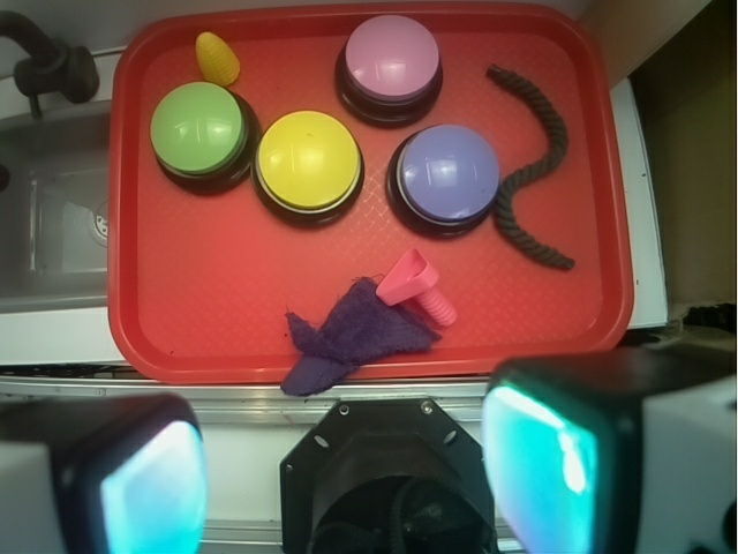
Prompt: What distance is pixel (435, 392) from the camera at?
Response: 285 mm

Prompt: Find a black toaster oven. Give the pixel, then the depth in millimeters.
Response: Not found

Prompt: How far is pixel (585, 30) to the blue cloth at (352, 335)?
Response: 333 mm

